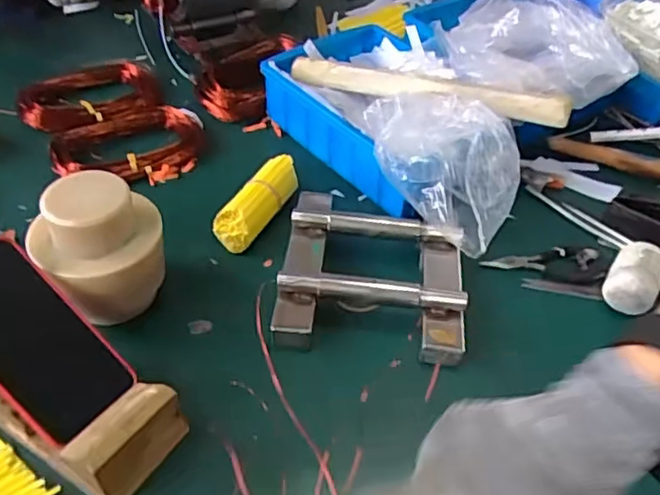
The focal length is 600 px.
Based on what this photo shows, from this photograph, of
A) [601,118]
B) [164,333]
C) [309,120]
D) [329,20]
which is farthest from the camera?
[329,20]

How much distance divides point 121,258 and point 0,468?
7.13 inches

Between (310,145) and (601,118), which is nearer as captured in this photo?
(310,145)

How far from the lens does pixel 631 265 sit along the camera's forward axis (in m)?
0.582

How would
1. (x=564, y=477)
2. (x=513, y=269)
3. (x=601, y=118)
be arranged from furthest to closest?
(x=601, y=118), (x=513, y=269), (x=564, y=477)

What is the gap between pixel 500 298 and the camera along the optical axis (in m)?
0.598

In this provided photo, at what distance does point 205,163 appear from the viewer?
0.728 m

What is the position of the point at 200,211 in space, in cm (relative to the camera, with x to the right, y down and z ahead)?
(-14.3, -4.0, 66.7)

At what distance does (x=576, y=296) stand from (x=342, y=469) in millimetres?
295

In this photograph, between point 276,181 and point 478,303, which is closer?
point 478,303

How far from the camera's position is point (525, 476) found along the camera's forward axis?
26.9 cm

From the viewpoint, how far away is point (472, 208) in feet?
2.021

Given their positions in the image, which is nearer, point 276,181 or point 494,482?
point 494,482

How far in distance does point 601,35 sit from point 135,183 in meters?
0.591

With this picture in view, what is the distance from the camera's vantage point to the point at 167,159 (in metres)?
0.712

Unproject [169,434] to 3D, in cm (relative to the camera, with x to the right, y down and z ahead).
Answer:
(-12.5, 14.5, 47.0)

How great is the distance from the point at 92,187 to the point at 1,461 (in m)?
0.226

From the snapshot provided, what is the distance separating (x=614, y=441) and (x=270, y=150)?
0.563 meters

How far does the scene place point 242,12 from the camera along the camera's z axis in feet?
2.974

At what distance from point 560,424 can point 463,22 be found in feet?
1.748

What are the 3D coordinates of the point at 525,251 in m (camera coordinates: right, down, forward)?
(0.209, 0.005, 0.647)

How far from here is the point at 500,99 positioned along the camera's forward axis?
2.182 feet

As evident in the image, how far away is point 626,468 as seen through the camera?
269 millimetres
